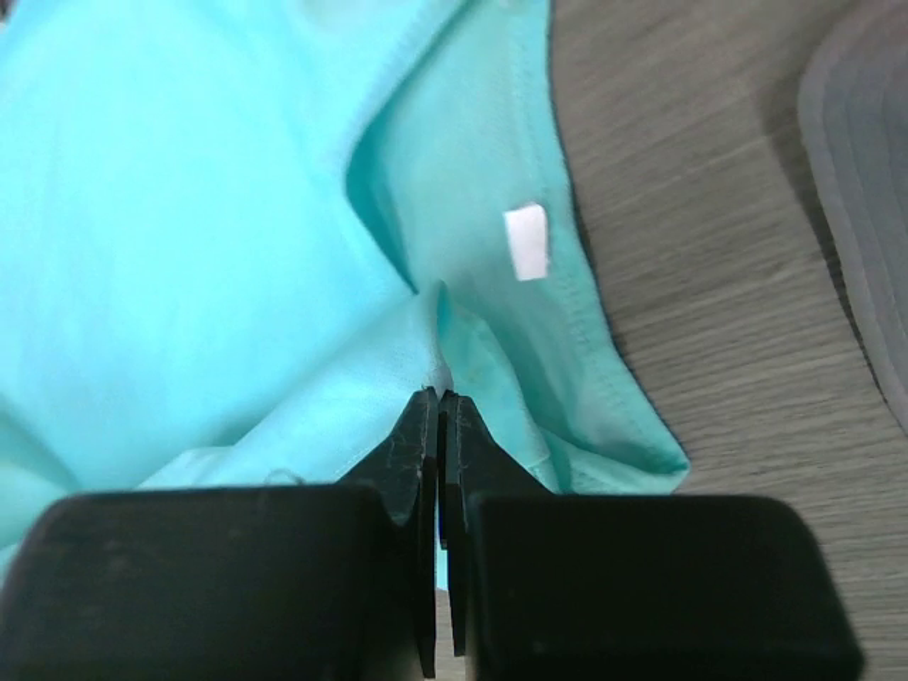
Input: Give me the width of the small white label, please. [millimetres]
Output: To fit around the small white label, the fingers should spread 14 mm.
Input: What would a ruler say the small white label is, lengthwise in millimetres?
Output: The estimated length of the small white label is 25 mm.
